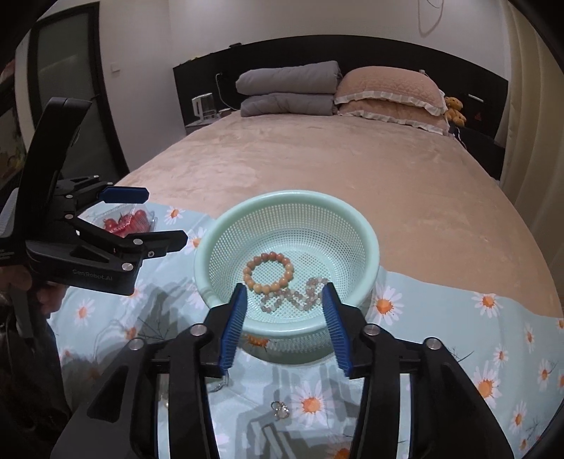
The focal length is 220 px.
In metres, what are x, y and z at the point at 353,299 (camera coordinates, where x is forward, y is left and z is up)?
(0.178, -0.064, -0.057)

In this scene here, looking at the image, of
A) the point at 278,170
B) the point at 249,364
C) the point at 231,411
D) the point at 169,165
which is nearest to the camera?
the point at 231,411

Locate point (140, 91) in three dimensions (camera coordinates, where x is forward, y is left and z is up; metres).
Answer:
(1.341, 1.290, 1.316)

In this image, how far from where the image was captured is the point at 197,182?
53.9 centimetres

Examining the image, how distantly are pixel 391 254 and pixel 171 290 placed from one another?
1.105 feet

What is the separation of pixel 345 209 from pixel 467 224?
316mm

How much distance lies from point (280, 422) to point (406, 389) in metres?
0.136

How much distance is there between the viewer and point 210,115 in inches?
61.13

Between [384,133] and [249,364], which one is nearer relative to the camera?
[249,364]

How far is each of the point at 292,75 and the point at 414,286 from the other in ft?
4.102

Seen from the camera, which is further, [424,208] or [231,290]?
[424,208]

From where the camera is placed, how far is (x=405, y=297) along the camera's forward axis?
0.788ft

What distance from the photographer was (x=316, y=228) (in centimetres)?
32.1

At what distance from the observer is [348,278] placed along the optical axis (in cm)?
27.2

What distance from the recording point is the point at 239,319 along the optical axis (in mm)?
102

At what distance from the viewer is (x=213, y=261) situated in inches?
10.16

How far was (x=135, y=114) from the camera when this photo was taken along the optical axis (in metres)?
1.400
